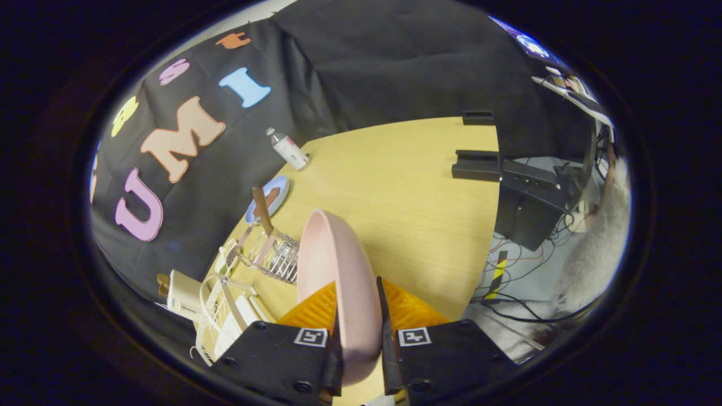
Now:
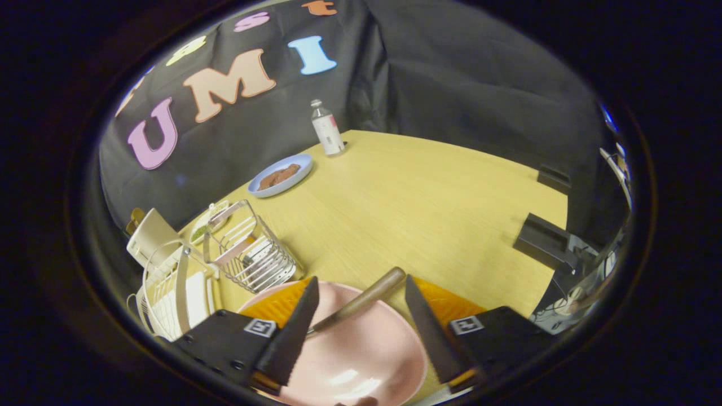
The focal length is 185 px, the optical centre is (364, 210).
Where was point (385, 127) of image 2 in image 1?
[336, 128]
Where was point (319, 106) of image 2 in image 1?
[274, 133]
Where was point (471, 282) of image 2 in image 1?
[434, 214]
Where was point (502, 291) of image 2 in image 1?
[461, 212]
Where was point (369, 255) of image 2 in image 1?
[359, 224]
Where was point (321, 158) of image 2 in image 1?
[294, 174]
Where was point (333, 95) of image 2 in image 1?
[280, 117]
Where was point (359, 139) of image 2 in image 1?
[318, 147]
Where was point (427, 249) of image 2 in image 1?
[395, 205]
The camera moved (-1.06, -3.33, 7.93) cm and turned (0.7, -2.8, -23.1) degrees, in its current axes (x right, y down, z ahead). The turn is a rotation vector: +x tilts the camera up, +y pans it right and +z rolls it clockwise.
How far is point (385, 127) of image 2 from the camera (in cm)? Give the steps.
In image 1: (336, 128)
Lens distortion: too large to triangulate
Estimated depth ≈ 89.9 cm
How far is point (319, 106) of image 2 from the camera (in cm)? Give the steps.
In image 1: (274, 133)
Lens distortion: too large to triangulate
Estimated depth ≈ 43.6 cm
